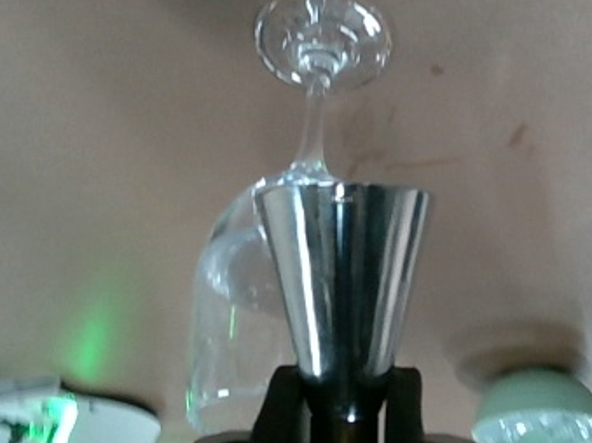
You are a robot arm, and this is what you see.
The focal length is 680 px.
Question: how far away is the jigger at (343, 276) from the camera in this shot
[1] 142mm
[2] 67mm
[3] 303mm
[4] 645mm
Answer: [1]

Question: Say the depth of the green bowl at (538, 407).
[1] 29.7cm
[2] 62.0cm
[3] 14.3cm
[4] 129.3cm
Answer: [2]

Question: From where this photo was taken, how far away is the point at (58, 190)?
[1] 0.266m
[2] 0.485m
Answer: [2]

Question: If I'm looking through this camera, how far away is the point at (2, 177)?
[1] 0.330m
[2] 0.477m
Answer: [2]

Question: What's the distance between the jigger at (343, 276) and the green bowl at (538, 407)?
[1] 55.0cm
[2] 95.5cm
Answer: [1]

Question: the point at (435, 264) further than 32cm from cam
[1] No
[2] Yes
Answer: [2]

